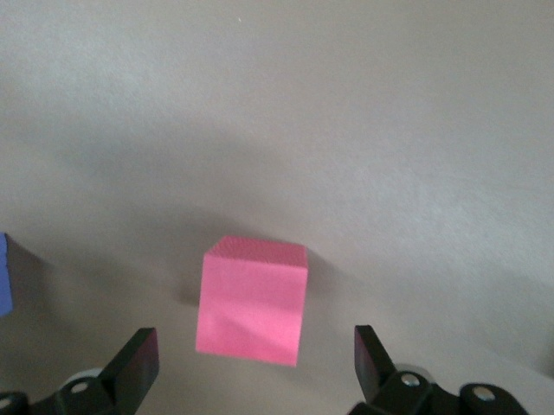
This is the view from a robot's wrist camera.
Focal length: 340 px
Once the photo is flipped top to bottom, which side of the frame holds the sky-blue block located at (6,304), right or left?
left
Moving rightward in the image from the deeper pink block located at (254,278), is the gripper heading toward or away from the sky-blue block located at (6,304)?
away from
